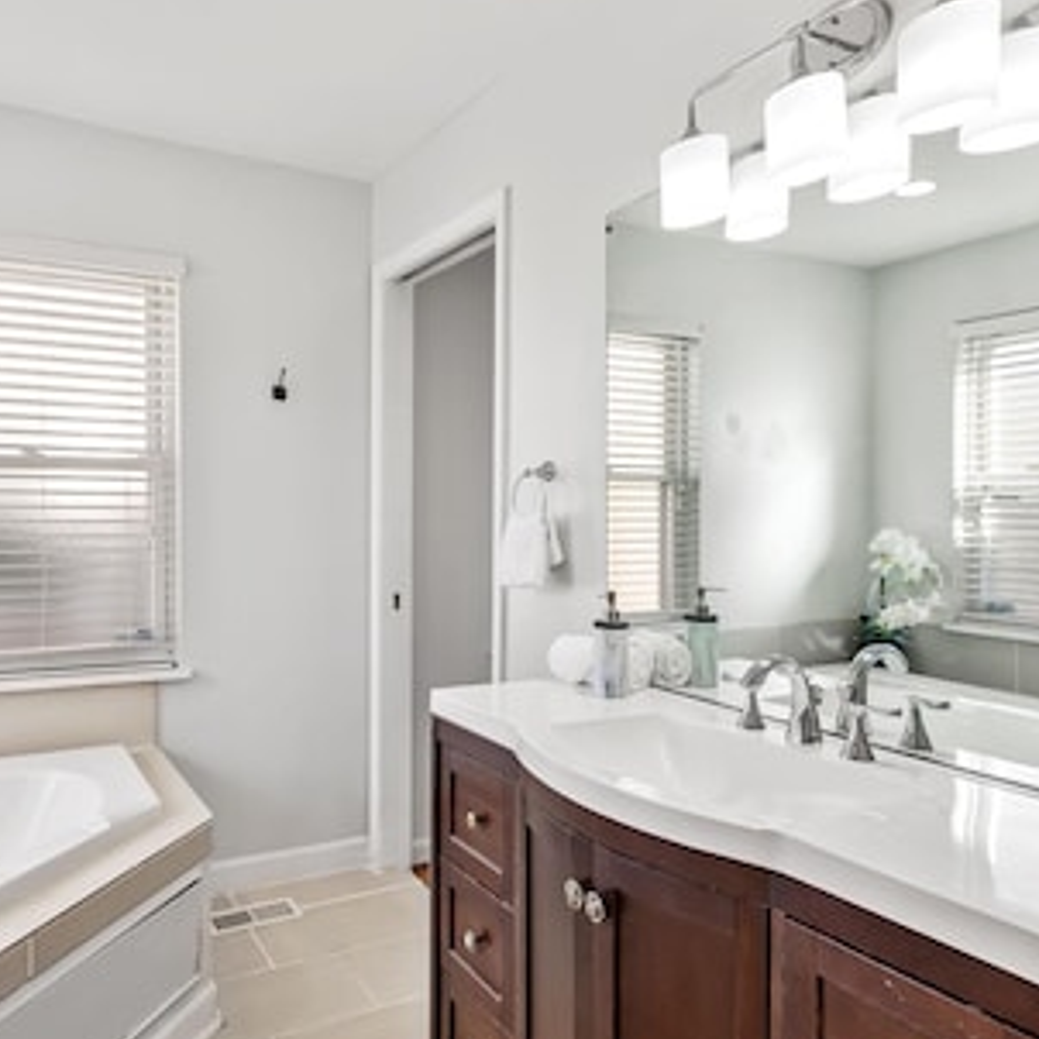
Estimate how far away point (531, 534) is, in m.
2.340
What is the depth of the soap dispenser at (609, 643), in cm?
194.2
